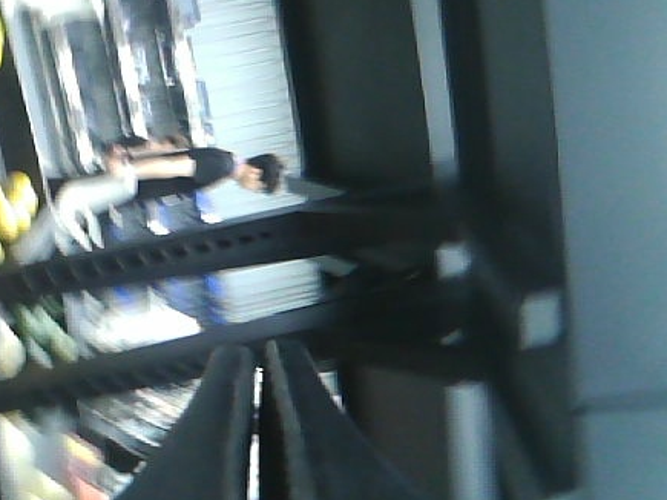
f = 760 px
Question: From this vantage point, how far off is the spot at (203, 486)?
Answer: approx. 7.7 centimetres

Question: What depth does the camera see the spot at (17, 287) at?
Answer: approx. 78.4 centimetres

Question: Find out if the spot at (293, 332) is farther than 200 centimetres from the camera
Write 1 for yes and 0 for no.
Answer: 0

